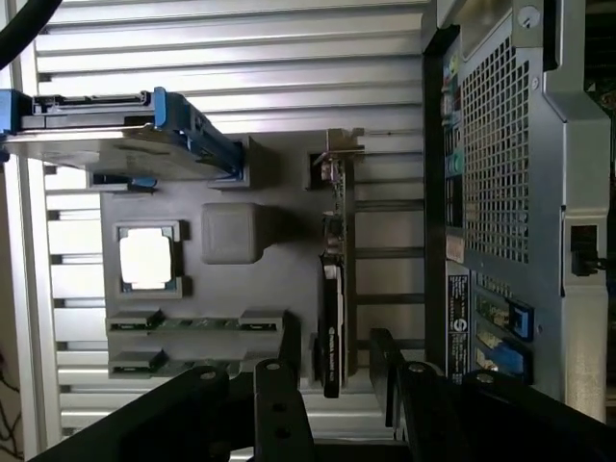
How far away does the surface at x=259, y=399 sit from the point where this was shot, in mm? around 88 millimetres
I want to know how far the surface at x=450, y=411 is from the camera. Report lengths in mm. around 84 millimetres
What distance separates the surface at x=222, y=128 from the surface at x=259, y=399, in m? around 0.275 metres
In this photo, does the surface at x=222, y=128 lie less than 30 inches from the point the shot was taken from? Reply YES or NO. YES
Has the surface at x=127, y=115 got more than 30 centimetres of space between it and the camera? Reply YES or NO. NO
